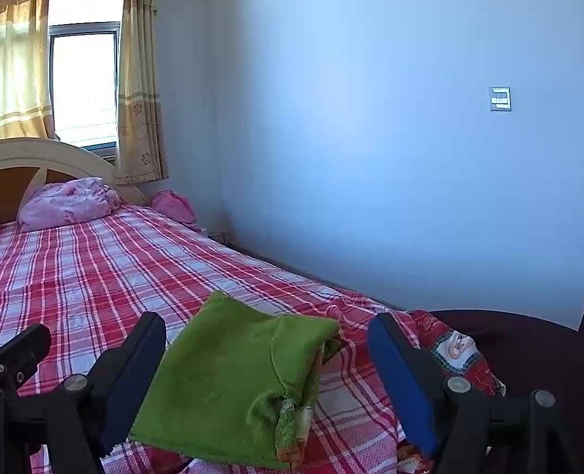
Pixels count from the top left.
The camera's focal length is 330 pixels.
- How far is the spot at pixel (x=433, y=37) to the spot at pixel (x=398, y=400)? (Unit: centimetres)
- about 136.4 centimeters
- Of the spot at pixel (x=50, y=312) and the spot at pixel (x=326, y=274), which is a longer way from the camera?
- the spot at pixel (x=326, y=274)
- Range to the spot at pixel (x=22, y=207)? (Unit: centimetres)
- about 148.1 centimeters
